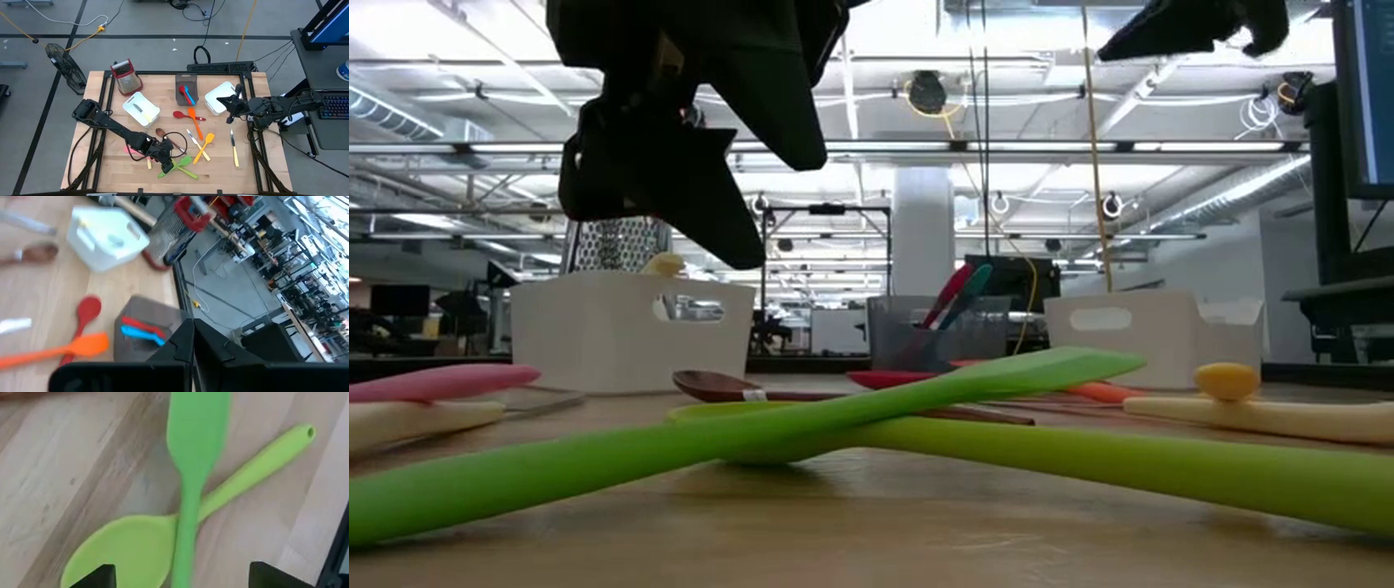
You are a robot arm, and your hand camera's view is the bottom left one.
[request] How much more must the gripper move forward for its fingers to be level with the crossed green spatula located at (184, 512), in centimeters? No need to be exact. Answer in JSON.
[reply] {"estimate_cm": 6}
